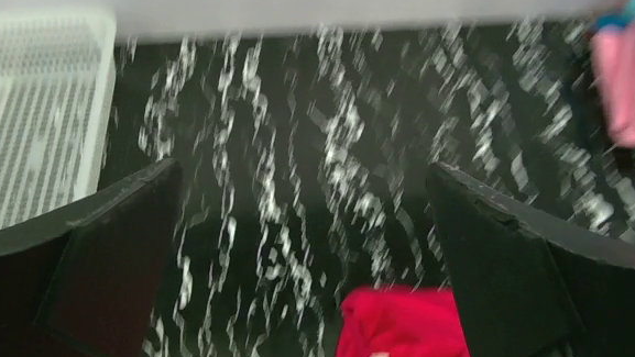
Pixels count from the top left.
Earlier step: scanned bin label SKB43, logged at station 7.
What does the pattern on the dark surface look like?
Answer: It's black or very dark with wavy, broken white streaks like marble veining.
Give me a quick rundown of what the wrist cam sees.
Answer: Two dark gripper fingers are open over a black surface with white marble-like streaks. A bright red item, possibly cloth, is at the bottom between them, and a white slatted or perforated basket-like object is at the left. Something pink with a bit of blue is at the upper right, and the image is blurry.
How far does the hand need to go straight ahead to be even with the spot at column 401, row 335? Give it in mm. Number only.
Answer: 44
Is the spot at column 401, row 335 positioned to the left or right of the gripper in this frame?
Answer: right
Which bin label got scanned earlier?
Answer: SKB43
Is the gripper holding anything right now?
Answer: No, nothing between the fingers
